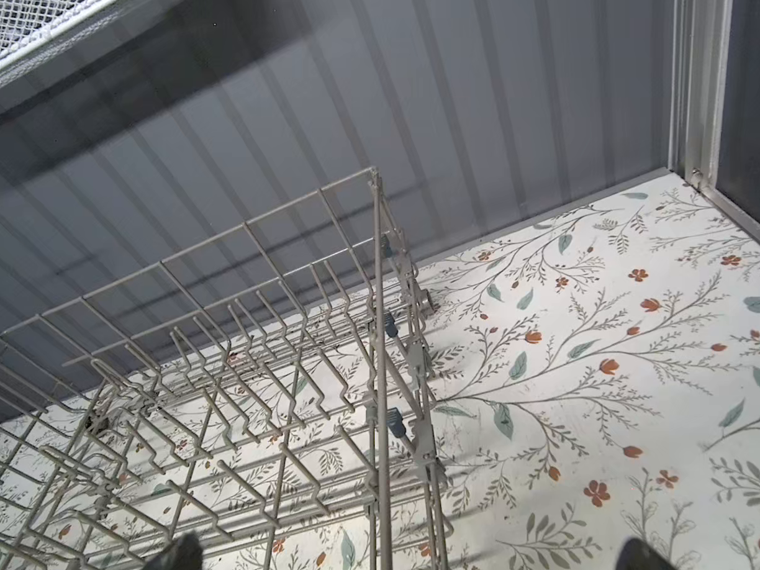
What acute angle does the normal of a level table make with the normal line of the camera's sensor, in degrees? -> Approximately 57°
